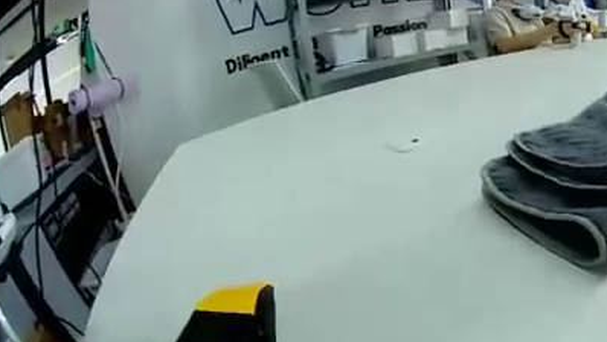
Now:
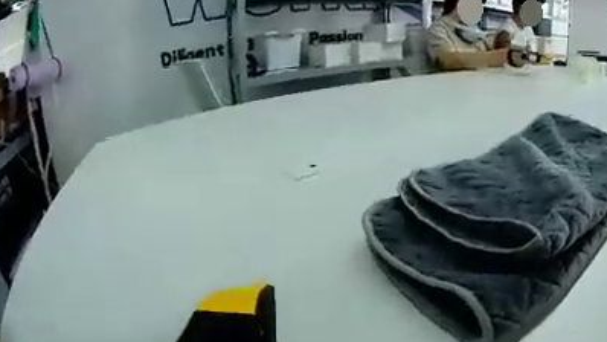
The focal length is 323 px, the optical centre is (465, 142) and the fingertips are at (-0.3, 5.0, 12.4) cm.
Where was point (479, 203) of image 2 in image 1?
[578, 156]
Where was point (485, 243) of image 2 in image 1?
[590, 184]
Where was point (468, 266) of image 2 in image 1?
[578, 204]
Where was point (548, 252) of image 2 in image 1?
out of view
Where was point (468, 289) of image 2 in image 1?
[585, 216]
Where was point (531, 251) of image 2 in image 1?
out of view
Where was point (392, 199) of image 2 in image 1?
[503, 157]
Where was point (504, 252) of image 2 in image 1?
out of view
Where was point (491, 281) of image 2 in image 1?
[601, 211]
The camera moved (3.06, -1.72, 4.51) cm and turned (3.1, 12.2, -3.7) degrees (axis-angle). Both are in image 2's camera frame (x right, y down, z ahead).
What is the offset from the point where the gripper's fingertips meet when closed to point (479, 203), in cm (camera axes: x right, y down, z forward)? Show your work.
Match in image 1: (578, 156)
Lens distortion: small
Corrected for the turn = (578, 156) rotated by (-3.1, -12.2, 3.7) degrees = (504, 177)
Parallax in y = 177 - 203 = -26 px
Pixels from centre = 177 - 142 = 35 px
Depth = (focal length * move down - pixels from centre * move ahead) / parallax = (323 * (-1.72) - 35 * 4.51) / (-26) = (-555.56 - 157.85) / (-26) = -713.41 / (-26) = 27.4 cm
Right of the camera = (x - centre x) * depth / focal length = (479 - 465) * 27.4 / 323 = 1.2 cm
Down from the camera = (y - centre y) * depth / focal length = (203 - 142) * 27.4 / 323 = 5.2 cm
Offset = (right, down, depth) - fingertips = (1.2, 5.2, 27.4) - (-0.3, 5.0, 12.4) = (1.5, 0.2, 15.0) cm
Would the fingertips close on that exact spot? no
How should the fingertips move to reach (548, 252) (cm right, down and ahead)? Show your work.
Match in image 1: out of view, so can't triangulate
Depth by eye ≈ 18.8 cm
Right of the camera ≈ 5.2 cm
Down from the camera ≈ 6.8 cm
Offset = (right, down, depth) - fingertips = (5.2, 6.8, 18.8) - (-0.3, 5.0, 12.4) = (5.5, 1.8, 6.4) cm
Would the fingertips close on that exact spot? no
